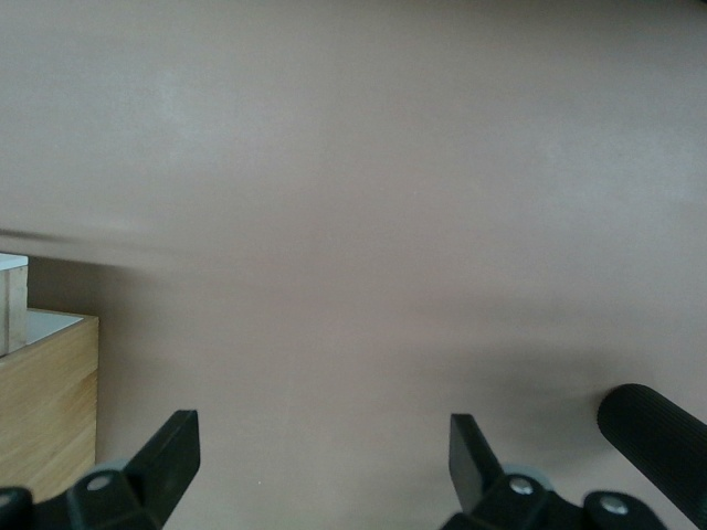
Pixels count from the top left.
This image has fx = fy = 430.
1. What's the distance between the spot at pixel [580, 236] and the spot at pixel [259, 260]? I need it in cm. Number only.
41.9
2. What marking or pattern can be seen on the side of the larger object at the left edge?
It has a wood grain pattern.
3. What's the distance to the black ribbed cylinder at [657, 436] from the camera position? I need it in cm. Number only.
49.4
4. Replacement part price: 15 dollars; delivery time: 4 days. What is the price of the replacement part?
15 dollars
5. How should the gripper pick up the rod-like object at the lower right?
Grip it firmly around its sides.
6. Camera distance of the spot at [45, 410]? I need it in cm. Number only.
47.6
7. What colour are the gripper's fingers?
The gripper's fingers are black.
8. If you measured straight from the spot at [45, 410] to the black ribbed cylinder at [657, 436] with a ruler, what would you get? I need it in cm. Number only.
70.2
